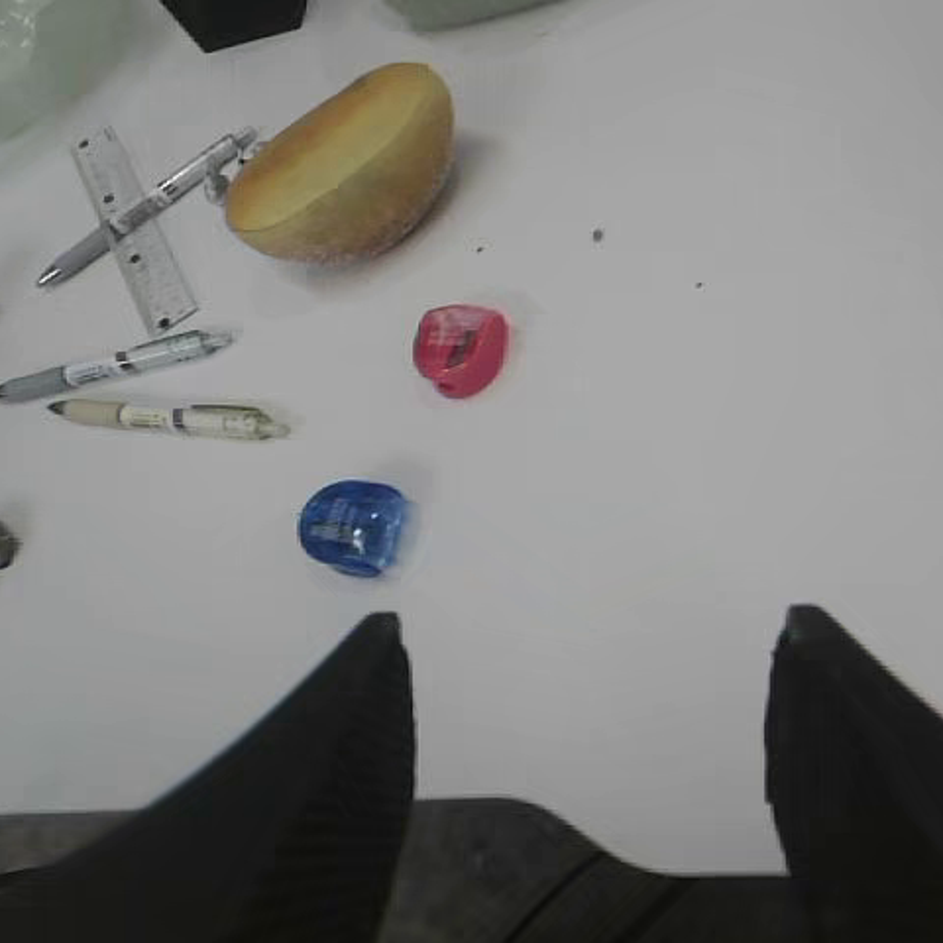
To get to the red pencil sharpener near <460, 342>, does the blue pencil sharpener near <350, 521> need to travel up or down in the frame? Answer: up
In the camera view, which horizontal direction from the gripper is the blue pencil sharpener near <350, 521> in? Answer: left
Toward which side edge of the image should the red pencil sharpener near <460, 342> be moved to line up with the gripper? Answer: right
